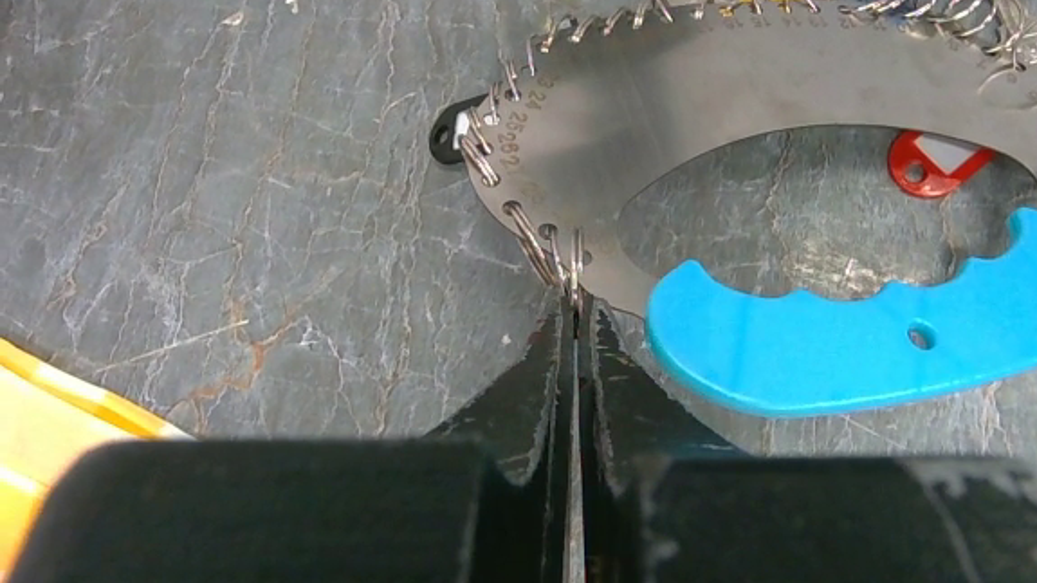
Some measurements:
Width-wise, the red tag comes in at 2 cm.
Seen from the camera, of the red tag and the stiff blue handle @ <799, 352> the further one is the red tag.
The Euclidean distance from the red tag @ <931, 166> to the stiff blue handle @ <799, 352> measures 9 cm.
